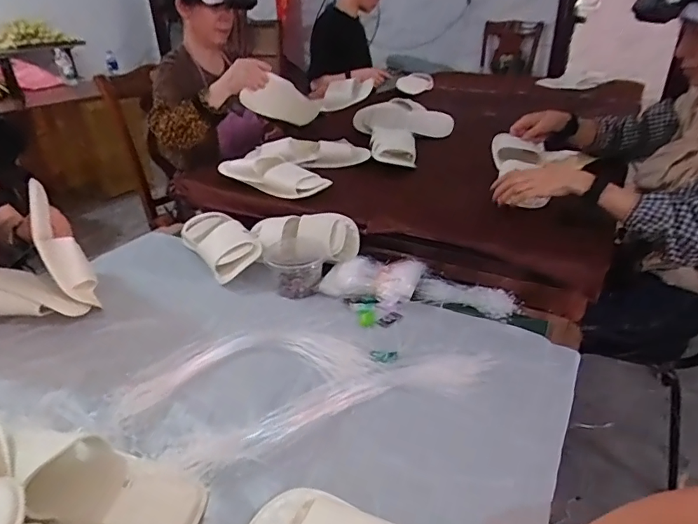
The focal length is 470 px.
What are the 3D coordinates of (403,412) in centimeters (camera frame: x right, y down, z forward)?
(7.5, 20.4, 64.5)

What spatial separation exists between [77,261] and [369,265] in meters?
0.529

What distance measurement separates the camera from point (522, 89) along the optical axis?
80.53 inches

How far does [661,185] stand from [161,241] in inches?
44.83

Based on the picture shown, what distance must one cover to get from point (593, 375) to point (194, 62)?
163.6 centimetres

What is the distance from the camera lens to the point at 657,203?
33.32 inches

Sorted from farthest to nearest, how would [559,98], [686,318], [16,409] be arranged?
[559,98] → [686,318] → [16,409]

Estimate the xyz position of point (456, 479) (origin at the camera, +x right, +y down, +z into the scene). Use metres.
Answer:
(0.128, 0.260, 0.567)

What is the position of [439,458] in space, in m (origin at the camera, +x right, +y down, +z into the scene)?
(0.113, 0.245, 0.590)

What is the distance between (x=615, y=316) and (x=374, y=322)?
0.606 m

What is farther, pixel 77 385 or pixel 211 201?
pixel 211 201

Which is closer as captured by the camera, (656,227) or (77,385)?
(77,385)

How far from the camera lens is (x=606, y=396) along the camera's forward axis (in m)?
1.575

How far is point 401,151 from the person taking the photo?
4.059 feet

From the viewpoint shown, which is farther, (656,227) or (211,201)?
(211,201)

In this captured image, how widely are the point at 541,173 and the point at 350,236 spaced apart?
393mm

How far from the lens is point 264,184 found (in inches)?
42.55

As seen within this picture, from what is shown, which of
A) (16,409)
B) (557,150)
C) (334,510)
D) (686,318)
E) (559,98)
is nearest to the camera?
(334,510)

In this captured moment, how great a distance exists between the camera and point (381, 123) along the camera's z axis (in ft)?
4.945

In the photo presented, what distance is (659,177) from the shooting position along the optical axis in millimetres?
1088

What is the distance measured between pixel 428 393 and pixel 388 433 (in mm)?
88

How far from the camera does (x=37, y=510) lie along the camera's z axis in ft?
1.617

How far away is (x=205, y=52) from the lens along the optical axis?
1.450 metres
